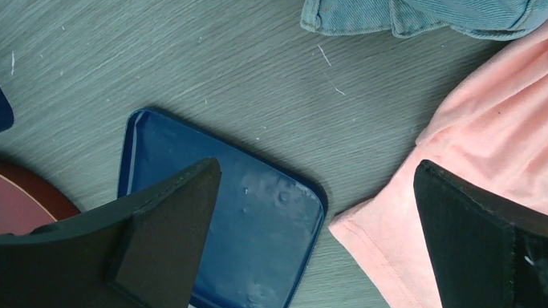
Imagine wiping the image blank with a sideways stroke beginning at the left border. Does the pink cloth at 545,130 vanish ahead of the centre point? no
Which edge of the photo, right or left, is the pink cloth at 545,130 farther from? left
